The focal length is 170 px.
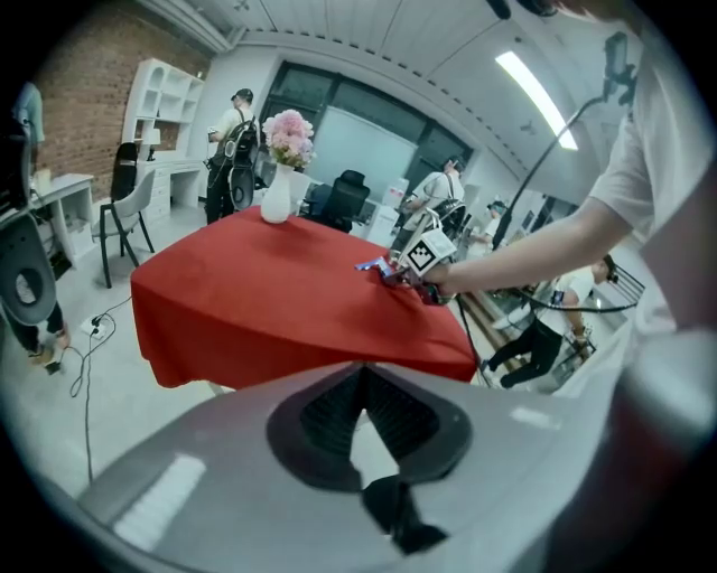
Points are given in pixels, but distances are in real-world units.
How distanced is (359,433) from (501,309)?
3479 millimetres

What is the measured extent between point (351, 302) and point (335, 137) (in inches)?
118.18

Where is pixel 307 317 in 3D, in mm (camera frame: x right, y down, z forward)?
(-91, 66, 281)

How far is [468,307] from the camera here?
263.3cm

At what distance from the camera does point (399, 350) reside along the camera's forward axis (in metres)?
0.298

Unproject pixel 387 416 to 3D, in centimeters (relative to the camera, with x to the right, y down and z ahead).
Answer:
(1.6, 8.4, 8.5)

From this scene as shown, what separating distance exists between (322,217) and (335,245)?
1686 mm

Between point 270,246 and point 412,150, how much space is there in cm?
318.2

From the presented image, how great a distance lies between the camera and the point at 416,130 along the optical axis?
2275 mm

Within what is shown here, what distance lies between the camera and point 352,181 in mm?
1910

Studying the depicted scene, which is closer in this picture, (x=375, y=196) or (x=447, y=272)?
(x=447, y=272)

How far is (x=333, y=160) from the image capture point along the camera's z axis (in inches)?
94.81

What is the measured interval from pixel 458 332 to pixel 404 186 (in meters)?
2.334

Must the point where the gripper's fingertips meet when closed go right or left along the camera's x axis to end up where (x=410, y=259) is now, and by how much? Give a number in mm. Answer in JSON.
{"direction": "right", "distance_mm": 104}

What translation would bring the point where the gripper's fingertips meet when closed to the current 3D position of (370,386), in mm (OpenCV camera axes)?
(-1, 18, -10)

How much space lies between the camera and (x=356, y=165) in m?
2.492

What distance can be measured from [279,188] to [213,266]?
35.9 cm

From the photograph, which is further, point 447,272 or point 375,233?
point 375,233

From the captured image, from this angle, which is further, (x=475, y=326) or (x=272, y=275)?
(x=475, y=326)

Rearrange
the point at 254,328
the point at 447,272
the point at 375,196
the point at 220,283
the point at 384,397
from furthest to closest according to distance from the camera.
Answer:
the point at 375,196 > the point at 447,272 > the point at 220,283 > the point at 254,328 > the point at 384,397

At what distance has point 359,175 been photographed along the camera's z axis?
6.118 ft

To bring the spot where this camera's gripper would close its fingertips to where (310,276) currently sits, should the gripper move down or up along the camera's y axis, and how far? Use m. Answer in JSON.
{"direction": "up", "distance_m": 0.059}

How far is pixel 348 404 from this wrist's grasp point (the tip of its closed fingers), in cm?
3.5

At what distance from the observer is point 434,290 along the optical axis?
37.0 centimetres

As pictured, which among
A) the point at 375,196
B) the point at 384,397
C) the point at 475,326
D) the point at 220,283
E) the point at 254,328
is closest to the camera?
the point at 384,397

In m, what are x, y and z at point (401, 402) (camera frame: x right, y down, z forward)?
(0.021, 0.064, 0.075)

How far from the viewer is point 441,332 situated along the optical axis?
400 millimetres
